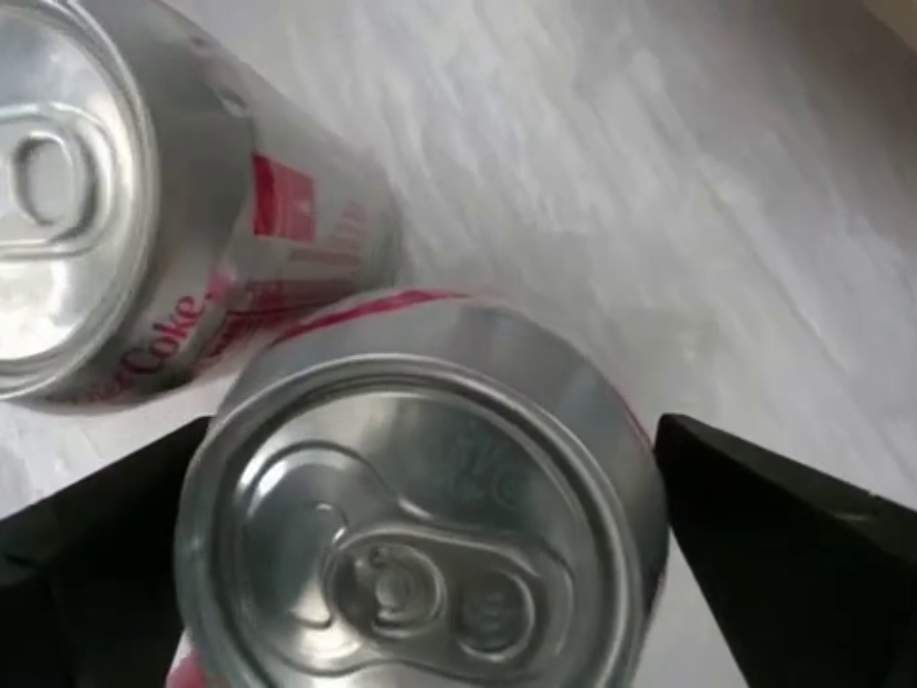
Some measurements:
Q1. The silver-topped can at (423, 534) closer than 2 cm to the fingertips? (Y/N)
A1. N

